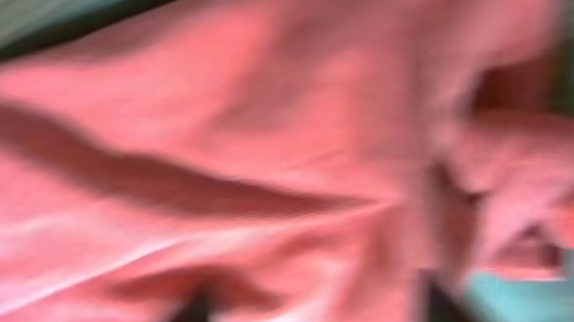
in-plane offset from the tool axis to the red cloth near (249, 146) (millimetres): 20 left, 2 up
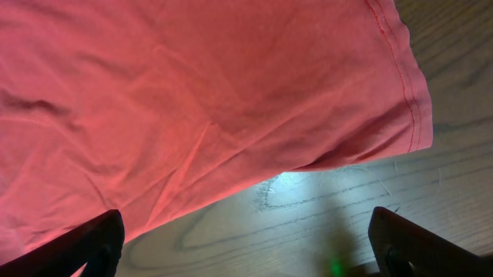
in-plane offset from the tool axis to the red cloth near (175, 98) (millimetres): 70 left, 3 up
